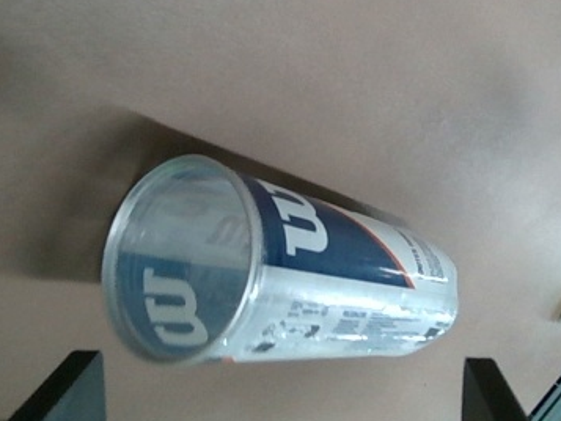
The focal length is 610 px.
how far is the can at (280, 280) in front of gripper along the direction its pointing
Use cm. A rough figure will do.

6 centimetres

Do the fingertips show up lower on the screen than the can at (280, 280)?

yes

